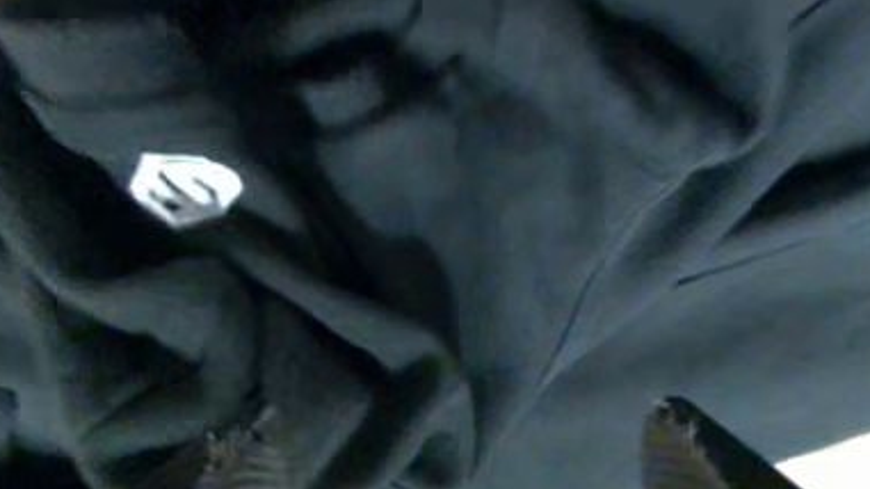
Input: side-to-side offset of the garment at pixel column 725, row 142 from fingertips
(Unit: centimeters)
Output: right 5.8 cm
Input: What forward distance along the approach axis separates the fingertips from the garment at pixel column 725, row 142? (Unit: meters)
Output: 0.079 m
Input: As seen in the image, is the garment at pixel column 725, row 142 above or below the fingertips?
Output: above
